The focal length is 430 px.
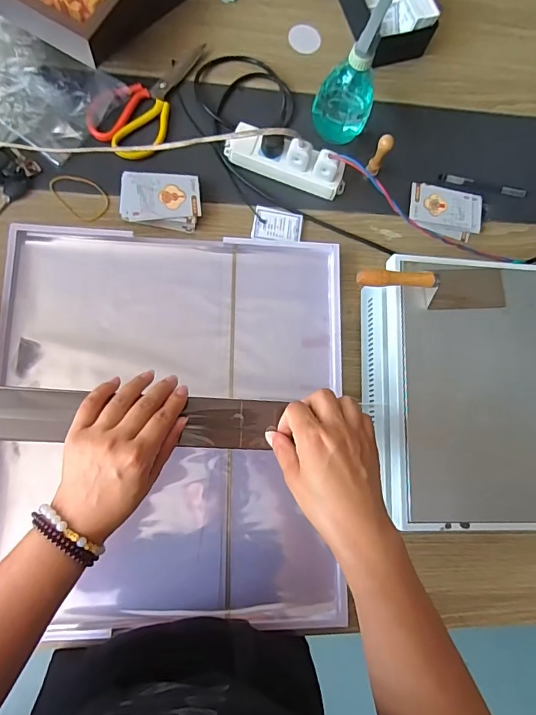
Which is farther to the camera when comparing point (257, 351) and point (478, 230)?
point (478, 230)

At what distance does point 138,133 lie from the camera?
648mm

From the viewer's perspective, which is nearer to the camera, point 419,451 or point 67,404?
point 67,404

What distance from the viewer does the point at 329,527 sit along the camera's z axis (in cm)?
31.0

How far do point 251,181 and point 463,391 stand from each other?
16.82 inches

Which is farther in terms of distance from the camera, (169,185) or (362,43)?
(169,185)

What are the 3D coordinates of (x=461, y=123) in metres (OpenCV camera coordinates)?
(0.312, -0.377, 0.710)

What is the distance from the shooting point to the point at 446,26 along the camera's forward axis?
29.73 inches

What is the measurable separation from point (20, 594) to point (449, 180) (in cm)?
75.4

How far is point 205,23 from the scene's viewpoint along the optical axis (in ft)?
2.293

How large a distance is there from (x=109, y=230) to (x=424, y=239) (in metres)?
0.465

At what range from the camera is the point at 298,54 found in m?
0.710

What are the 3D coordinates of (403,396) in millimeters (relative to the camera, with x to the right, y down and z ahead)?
(155, 45, 494)

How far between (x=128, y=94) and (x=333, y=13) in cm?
36.4

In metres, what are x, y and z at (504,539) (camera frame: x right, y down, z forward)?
(0.328, 0.253, 0.592)

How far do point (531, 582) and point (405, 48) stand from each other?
82.2cm

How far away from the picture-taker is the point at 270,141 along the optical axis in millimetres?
626

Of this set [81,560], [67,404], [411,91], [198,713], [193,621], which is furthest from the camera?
[411,91]

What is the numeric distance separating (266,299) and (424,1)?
0.508 m

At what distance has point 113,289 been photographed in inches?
24.12

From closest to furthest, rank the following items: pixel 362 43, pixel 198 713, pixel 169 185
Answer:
pixel 198 713 → pixel 362 43 → pixel 169 185

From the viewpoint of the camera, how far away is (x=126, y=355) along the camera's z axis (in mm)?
601

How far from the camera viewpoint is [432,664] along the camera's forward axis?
0.960ft
